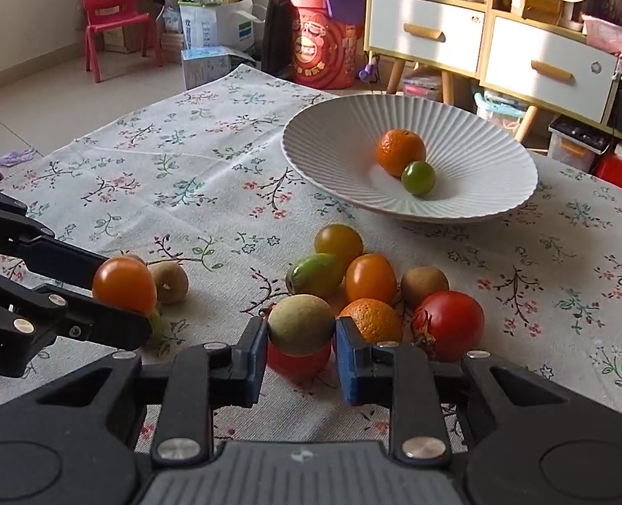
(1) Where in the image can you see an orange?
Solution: (400, 152)
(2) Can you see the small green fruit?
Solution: yes
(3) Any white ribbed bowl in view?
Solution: yes
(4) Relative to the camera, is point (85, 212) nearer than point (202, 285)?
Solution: no
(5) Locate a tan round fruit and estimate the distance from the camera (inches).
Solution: (302, 324), 5.8 inches
